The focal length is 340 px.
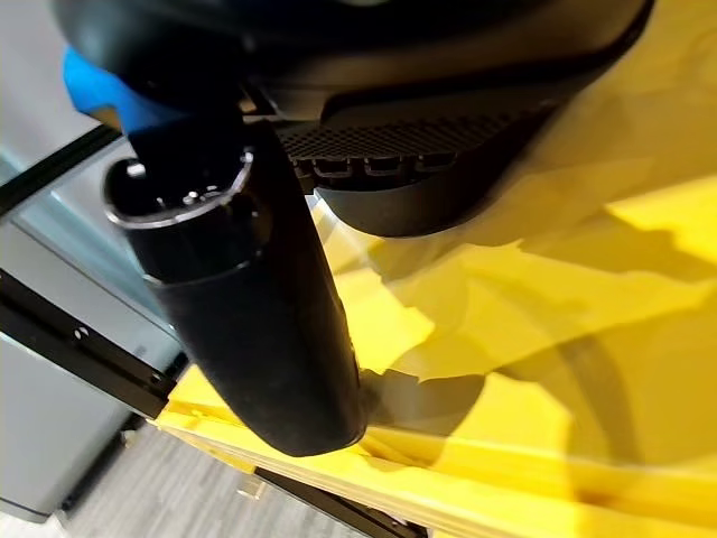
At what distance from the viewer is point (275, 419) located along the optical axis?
7.5 centimetres

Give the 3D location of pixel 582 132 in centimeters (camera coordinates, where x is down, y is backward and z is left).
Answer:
(-6.9, -16.1, -10.7)

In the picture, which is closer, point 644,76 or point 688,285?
point 688,285

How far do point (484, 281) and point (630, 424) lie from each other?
0.065 meters

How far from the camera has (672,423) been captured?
2.85 inches

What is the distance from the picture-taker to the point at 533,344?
104 millimetres

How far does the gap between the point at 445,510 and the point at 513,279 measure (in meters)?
0.079

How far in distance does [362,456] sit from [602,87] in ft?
0.705

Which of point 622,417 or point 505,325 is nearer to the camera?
point 622,417

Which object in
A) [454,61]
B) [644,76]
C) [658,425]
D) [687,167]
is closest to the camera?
[454,61]

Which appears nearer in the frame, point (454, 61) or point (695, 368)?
point (454, 61)

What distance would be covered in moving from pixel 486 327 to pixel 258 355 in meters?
0.084

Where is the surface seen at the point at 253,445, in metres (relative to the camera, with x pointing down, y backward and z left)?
(0.081, -0.161, 0.049)

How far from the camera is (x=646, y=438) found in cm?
7.2

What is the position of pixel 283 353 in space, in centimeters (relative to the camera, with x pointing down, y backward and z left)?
(1.5, -6.4, 1.4)

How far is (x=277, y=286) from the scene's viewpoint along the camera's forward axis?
0.057 m

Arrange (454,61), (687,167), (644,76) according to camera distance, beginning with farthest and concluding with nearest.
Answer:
(644,76), (687,167), (454,61)

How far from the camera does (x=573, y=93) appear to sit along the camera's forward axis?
52mm

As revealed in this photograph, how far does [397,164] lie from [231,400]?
0.076 m

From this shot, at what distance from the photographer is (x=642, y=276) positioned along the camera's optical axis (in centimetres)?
9.9

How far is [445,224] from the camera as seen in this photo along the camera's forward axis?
163mm

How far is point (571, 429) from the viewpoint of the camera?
0.266 feet
